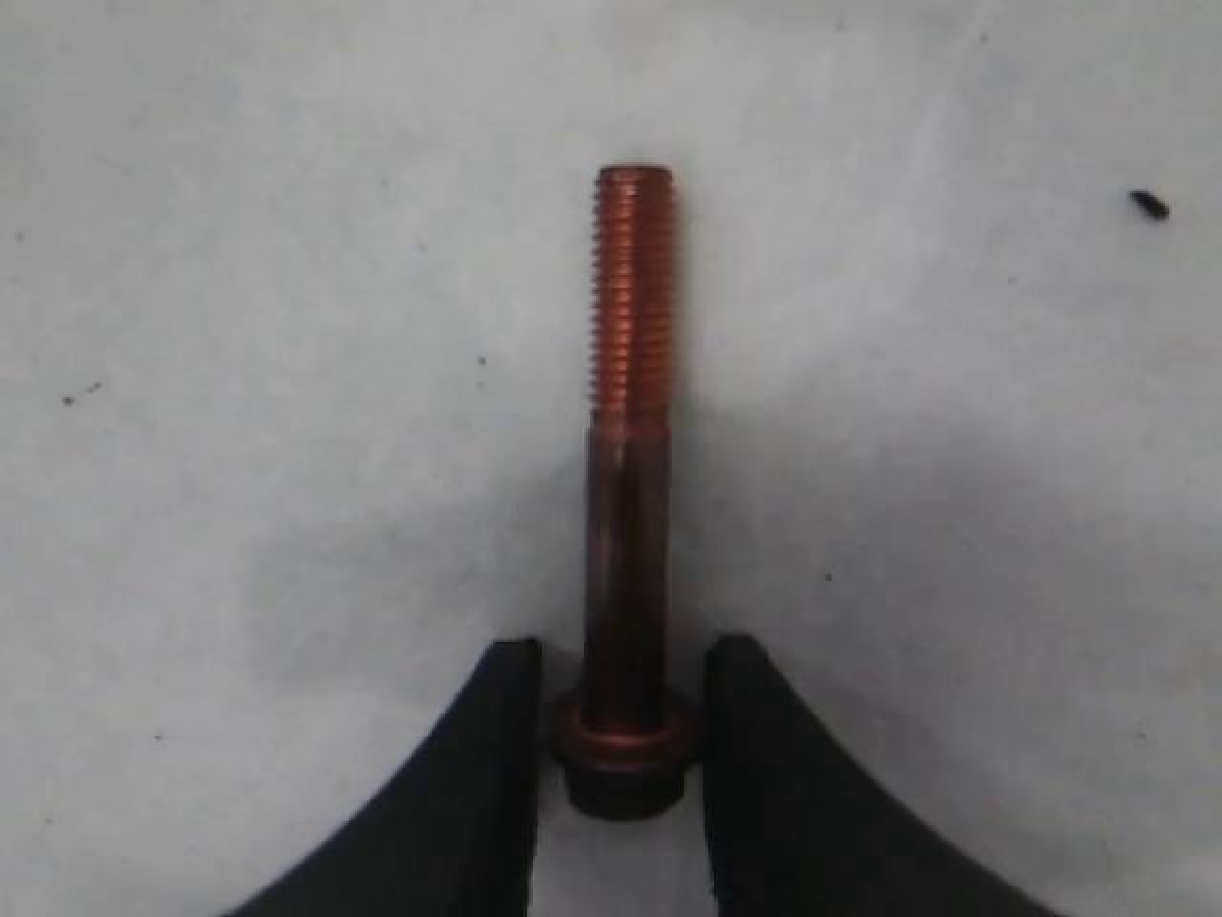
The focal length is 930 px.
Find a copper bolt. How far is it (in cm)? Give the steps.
Pixel: (631, 440)
Endpoints: (620, 820), (661, 168)
Size in pixels = √((661 - 620)² + (820 - 168)²) = 653 px
Physical size ≈ 7.1 cm
Distance = focal length × physical size / size in pixels = 930 × 7.1 / 653 = 10.1 cm
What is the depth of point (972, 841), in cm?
12.8
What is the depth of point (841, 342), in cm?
11.1
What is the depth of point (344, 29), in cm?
10.2
